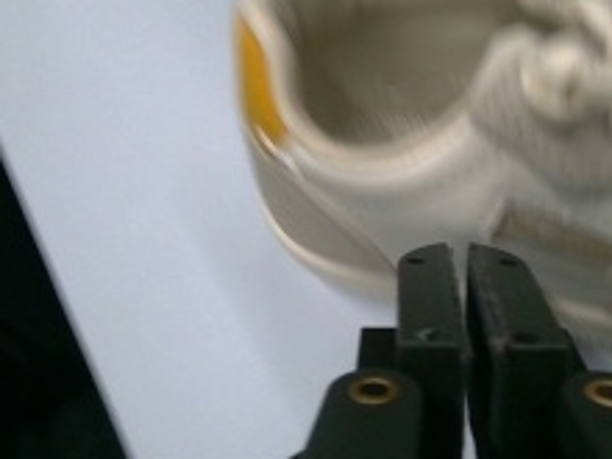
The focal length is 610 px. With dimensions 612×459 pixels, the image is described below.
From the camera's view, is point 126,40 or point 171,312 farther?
point 126,40

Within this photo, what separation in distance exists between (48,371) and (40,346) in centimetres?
1.4

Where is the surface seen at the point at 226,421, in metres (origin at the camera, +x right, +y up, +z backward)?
(-0.020, -0.049, -0.159)

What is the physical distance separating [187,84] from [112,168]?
0.040m

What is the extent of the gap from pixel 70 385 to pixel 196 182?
174 mm

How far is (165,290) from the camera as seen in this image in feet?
0.608

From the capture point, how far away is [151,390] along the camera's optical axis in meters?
0.170

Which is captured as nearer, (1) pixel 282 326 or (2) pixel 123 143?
(1) pixel 282 326

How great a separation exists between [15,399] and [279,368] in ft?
0.692

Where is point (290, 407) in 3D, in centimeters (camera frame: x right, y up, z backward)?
(-0.3, -4.5, -15.5)

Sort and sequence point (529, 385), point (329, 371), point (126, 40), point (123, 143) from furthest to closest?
point (126, 40)
point (123, 143)
point (329, 371)
point (529, 385)

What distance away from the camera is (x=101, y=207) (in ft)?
0.693

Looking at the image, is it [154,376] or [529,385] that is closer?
[529,385]

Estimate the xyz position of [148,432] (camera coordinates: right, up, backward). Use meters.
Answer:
(-0.040, -0.053, -0.165)

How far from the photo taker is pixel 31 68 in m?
0.264

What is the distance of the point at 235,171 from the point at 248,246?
2.9 cm

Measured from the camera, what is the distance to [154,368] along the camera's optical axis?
0.174 m

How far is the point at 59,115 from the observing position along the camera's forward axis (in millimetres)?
243

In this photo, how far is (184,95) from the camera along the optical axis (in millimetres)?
227

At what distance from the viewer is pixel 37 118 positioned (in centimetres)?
24.6

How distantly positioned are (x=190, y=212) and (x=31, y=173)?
0.229ft

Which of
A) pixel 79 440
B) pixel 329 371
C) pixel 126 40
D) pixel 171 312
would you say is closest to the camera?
pixel 329 371

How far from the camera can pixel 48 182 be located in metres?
0.225
